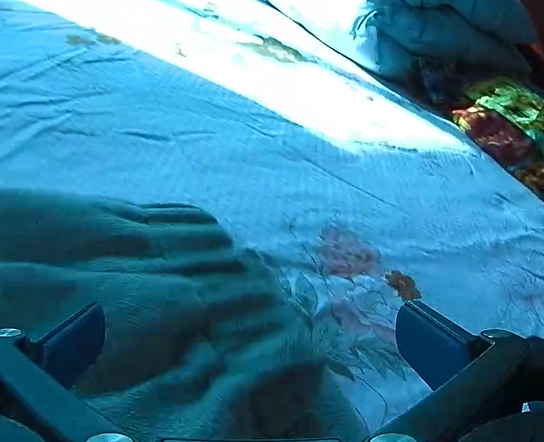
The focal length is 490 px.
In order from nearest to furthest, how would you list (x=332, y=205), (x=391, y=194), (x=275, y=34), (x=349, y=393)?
1. (x=349, y=393)
2. (x=332, y=205)
3. (x=391, y=194)
4. (x=275, y=34)

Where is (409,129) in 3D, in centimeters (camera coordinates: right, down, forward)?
(19.4, -12.7, 65.6)

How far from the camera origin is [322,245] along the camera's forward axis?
14.20 inches

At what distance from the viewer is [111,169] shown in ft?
1.168

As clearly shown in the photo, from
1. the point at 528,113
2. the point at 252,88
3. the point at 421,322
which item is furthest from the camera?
the point at 528,113

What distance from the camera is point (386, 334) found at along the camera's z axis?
308mm

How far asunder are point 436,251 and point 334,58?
533mm

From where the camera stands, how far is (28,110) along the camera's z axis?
14.70 inches

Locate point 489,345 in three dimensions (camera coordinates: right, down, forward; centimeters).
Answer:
(4.9, 2.8, 9.9)

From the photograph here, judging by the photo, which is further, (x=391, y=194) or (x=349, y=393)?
(x=391, y=194)

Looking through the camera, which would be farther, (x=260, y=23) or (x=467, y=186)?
(x=260, y=23)

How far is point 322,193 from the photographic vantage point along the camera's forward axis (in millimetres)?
421

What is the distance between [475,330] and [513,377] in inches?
11.31

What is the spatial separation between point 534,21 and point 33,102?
1.143 metres

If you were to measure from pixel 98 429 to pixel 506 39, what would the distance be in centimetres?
110.5

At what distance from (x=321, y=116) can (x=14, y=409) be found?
0.531 m

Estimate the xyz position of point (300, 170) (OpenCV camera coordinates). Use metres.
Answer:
(0.026, -0.047, 0.444)

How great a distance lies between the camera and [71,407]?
70 mm

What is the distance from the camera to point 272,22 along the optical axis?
0.906m

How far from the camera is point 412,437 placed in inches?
2.57

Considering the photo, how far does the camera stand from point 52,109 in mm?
390

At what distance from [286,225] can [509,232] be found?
292mm
